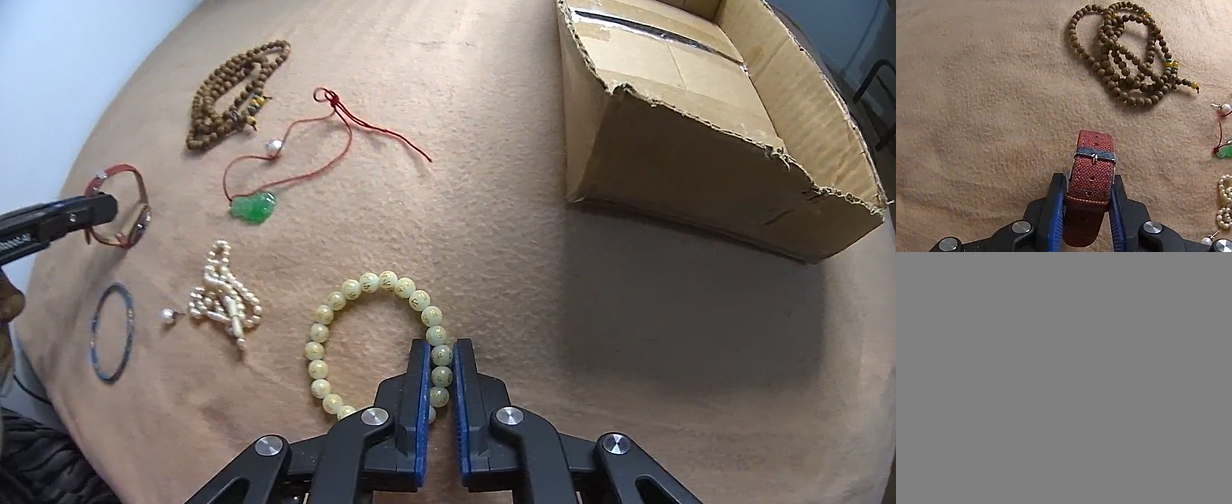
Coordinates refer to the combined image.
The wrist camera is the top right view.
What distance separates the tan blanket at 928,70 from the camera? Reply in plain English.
166 mm or so.
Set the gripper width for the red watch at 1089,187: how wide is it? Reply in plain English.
Roughly 18 mm.
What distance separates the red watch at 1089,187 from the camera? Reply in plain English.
Roughly 101 mm from the viewpoint.
